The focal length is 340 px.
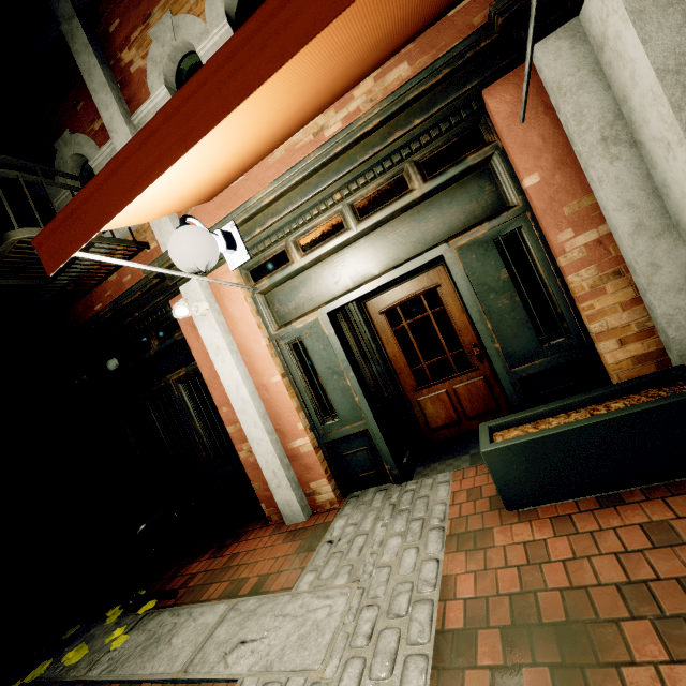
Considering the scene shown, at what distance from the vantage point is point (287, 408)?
398cm

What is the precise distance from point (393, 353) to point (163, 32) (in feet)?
14.9

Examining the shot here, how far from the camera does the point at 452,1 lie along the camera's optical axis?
2.58m

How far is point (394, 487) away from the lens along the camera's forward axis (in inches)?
147

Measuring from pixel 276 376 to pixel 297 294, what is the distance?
3.23 feet

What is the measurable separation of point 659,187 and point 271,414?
399 centimetres

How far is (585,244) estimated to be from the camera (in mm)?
2736

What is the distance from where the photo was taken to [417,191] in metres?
3.24

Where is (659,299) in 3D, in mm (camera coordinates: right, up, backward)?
(2310, 317, -2502)

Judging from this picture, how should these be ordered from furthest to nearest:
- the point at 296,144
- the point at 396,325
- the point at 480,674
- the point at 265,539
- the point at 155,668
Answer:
1. the point at 396,325
2. the point at 265,539
3. the point at 296,144
4. the point at 155,668
5. the point at 480,674

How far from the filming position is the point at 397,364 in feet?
15.6

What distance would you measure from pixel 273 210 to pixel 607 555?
12.4 ft

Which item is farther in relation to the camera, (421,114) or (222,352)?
(222,352)

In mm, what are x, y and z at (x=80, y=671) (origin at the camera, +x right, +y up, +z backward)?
(-2285, -2864, -2990)

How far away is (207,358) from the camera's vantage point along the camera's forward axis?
4.29m

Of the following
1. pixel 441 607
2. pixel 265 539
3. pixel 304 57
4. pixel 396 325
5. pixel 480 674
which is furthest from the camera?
pixel 396 325

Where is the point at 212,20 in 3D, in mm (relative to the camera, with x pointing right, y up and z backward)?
(-1344, 3325, -3541)

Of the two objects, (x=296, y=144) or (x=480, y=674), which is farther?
(x=296, y=144)

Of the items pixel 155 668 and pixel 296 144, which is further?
pixel 296 144

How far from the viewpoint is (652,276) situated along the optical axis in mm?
2496

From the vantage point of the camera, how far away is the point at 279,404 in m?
4.01

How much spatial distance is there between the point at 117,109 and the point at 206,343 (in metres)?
2.89

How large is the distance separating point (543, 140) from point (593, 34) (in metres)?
0.65
